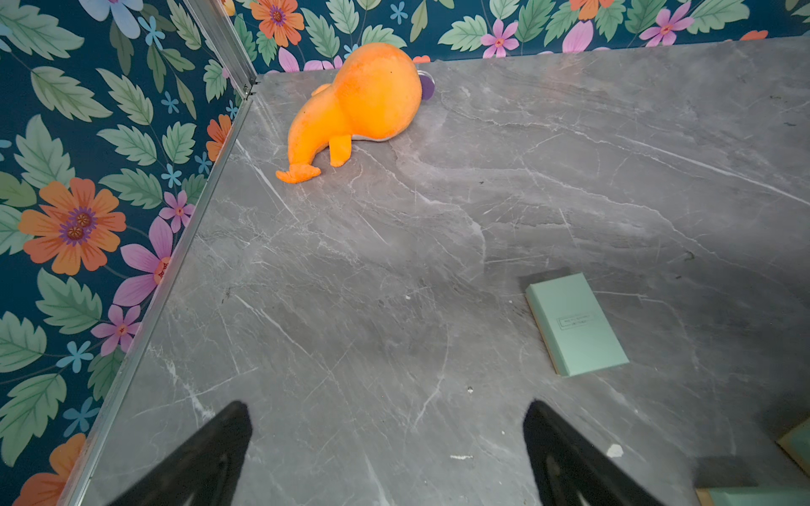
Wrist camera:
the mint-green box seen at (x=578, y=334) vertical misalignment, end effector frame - 89 mm down.
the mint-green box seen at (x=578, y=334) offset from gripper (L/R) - 169 mm to the right.
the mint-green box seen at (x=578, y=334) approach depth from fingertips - 136 mm.
